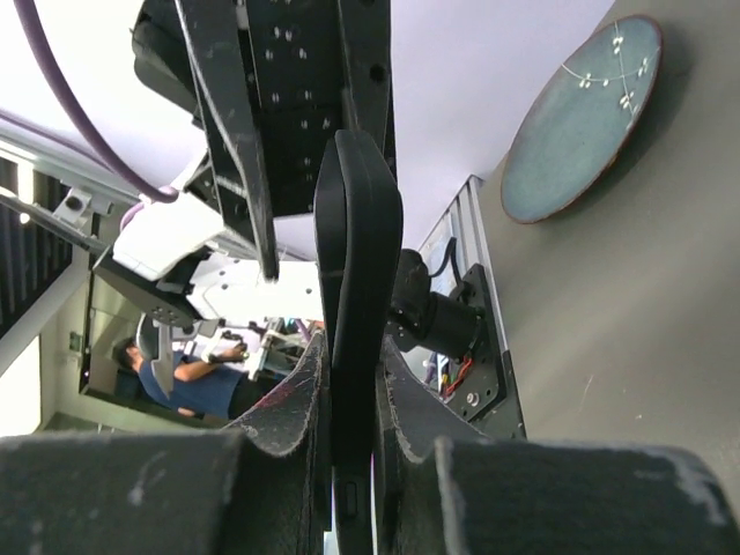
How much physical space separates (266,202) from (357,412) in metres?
0.084

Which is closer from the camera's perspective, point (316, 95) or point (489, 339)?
point (316, 95)

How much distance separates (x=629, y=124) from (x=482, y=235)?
0.251 meters

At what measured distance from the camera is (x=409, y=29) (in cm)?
58.2

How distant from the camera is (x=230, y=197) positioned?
0.676ft

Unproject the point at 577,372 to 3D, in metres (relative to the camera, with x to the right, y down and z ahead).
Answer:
(0.161, 0.071, 0.348)

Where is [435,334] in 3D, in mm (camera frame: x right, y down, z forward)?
(69, 56, 475)

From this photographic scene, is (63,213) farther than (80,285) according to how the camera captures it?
No

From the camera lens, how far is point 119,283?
47.4 centimetres

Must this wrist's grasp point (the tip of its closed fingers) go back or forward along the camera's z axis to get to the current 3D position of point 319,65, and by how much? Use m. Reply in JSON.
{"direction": "forward", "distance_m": 0.046}

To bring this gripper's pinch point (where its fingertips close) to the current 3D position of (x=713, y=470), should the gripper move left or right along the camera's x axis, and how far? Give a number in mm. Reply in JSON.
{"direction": "right", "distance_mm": 182}

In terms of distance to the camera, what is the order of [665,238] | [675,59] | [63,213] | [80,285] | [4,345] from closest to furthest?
1. [665,238]
2. [675,59]
3. [63,213]
4. [4,345]
5. [80,285]

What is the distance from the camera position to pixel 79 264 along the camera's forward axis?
166.67 inches

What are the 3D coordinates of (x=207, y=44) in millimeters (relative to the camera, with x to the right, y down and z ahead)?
(-64, -93, 176)

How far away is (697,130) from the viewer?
32.4cm

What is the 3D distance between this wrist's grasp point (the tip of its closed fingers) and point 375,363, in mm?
35

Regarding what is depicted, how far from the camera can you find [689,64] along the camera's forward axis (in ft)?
1.171

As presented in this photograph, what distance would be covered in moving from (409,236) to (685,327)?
57.0 cm

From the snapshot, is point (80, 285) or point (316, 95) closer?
point (316, 95)

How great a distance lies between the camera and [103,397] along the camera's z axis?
4.356 meters

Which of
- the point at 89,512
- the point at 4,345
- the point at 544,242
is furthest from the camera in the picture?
the point at 4,345

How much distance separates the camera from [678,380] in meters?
0.268

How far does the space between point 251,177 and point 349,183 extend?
77 millimetres

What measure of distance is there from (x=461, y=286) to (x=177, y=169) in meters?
0.518

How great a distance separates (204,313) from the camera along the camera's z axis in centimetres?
51.1

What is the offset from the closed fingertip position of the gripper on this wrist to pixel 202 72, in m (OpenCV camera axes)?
(-0.061, -0.102, 0.026)

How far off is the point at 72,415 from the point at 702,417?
520.2 centimetres
